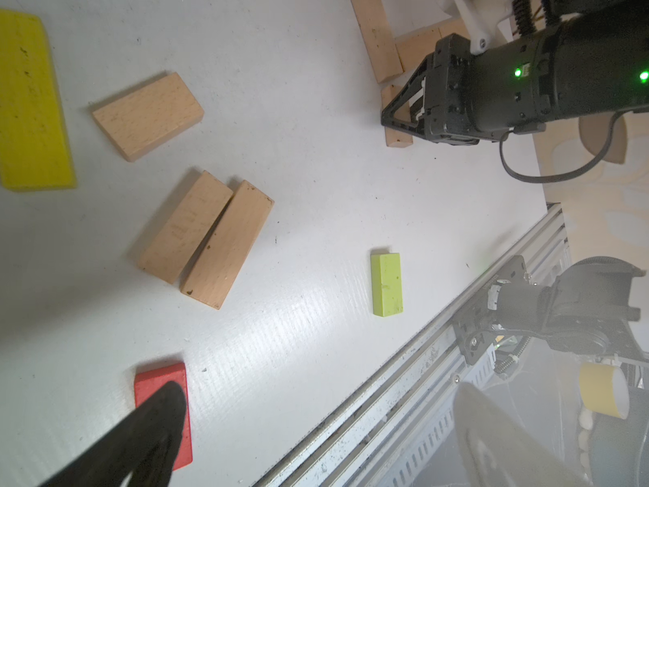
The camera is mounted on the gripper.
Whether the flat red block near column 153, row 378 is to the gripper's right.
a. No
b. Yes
a. No
